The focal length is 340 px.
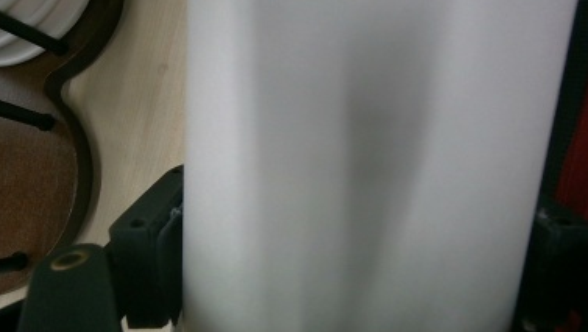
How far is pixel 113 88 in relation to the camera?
0.569 feet

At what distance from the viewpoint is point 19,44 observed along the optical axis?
0.156m

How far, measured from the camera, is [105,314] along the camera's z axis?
0.167 feet

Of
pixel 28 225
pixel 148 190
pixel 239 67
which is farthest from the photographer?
pixel 28 225

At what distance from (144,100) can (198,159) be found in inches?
5.15

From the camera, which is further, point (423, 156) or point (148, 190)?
point (148, 190)

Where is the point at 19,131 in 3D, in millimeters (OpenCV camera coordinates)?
(-132, -17, 163)

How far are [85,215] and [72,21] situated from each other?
95mm

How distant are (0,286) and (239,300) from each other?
16.1 centimetres

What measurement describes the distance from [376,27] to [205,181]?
3.7 centimetres

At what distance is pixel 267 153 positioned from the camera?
5.2 cm

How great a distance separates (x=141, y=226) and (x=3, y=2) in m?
0.135

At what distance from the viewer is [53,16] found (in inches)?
6.08

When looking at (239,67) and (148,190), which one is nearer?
(239,67)

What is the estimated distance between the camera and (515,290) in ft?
0.212

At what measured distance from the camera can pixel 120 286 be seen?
67mm

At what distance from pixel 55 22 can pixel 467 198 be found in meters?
0.188

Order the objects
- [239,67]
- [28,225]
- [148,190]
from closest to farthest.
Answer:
1. [239,67]
2. [148,190]
3. [28,225]

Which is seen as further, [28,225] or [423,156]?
[28,225]

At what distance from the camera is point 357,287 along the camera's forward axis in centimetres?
5.7

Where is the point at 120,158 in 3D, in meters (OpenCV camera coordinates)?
(-0.086, -0.004, 0.169)

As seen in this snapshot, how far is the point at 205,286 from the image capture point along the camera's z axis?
6.3 cm

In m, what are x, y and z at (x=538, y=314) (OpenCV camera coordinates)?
(0.048, 0.029, 0.066)
